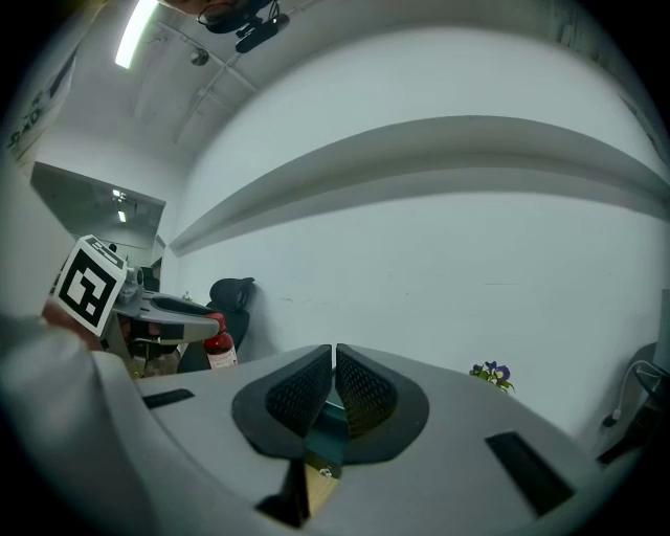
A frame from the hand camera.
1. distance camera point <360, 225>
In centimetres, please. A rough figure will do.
Roughly 53 cm from the viewpoint.
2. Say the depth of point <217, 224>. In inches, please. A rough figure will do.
41 in, roughly.
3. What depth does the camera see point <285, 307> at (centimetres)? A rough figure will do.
Looks like 63 cm.
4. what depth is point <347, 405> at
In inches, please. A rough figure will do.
Roughly 3 in from the viewpoint.
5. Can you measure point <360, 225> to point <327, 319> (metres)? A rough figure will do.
The distance is about 0.35 m.
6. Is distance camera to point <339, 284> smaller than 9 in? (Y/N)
N
